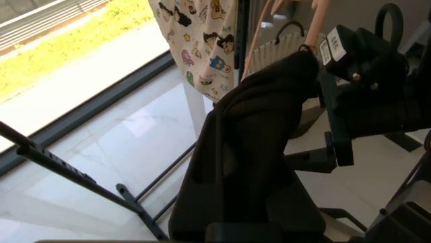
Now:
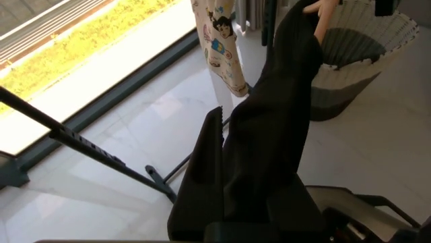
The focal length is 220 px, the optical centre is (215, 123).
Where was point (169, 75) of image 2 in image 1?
[143, 92]
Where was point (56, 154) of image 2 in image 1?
[13, 174]
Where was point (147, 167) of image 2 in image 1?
[118, 185]
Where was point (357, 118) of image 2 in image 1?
[320, 136]
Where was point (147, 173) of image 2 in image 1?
[118, 191]
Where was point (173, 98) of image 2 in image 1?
[147, 115]
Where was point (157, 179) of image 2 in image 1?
[129, 198]
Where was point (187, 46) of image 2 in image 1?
[163, 65]
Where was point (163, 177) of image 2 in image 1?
[135, 196]
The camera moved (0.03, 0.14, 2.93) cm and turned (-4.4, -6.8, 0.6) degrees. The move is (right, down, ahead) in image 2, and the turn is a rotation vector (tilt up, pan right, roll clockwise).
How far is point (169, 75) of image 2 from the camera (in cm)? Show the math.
Same point in image 1: (143, 92)
Lens distortion: small
Corrected for the turn = (143, 92) rotated by (4.4, 6.8, -0.6) degrees = (170, 76)
Disparity in x = 170 - 169 = 1 px, too small to triangulate
Depth ~ 144.9 cm
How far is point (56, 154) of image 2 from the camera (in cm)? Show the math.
Same point in image 1: (13, 174)
Lens distortion: small
Corrected for the turn = (13, 174) rotated by (4.4, 6.8, -0.6) degrees = (59, 154)
Disparity in x = 59 - 56 = 3 px, too small to triangulate
Depth ~ 127.2 cm
